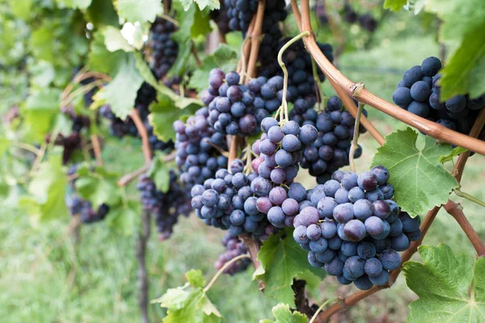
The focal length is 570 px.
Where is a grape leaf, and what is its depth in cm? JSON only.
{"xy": [415, 171], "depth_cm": 46.4}
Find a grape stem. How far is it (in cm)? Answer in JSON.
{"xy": [286, 70], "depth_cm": 50.9}
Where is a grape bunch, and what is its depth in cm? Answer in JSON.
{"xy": [353, 227], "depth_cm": 42.3}
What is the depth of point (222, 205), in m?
0.528
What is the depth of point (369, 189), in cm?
43.6
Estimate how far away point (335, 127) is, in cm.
55.4
